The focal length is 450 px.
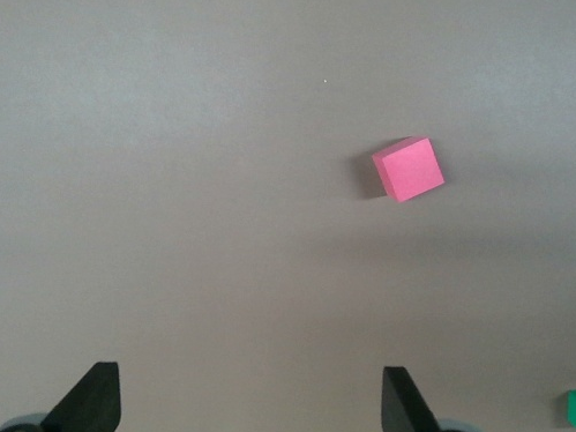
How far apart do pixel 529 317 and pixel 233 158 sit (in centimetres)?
47.3

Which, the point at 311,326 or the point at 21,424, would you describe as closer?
the point at 21,424

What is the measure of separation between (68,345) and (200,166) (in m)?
0.332

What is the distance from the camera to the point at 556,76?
57.4cm

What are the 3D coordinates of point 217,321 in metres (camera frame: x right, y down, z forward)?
(-0.101, 0.151, 0.638)

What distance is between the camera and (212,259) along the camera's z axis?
0.619 meters

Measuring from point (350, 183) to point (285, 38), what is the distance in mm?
201

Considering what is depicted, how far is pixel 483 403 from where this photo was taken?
667 millimetres

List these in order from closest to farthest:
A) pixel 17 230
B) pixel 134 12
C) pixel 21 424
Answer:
pixel 21 424 < pixel 134 12 < pixel 17 230

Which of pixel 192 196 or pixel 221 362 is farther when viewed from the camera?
pixel 221 362

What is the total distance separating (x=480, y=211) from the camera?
0.608m

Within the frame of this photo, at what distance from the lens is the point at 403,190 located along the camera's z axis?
1.776ft

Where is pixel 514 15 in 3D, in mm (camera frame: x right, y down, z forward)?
(280, -248, 559)

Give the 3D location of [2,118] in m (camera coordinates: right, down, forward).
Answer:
(-0.374, -0.128, 0.577)

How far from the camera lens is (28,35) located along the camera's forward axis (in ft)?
1.826

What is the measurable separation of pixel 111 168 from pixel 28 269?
0.193m

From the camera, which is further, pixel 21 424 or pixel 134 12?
pixel 134 12

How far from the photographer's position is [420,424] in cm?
11.5

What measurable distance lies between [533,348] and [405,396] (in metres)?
0.630

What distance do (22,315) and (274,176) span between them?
1.369 ft

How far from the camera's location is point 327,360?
2.135 feet

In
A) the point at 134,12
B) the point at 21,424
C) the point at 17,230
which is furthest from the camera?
the point at 17,230

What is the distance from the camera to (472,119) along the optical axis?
584 mm
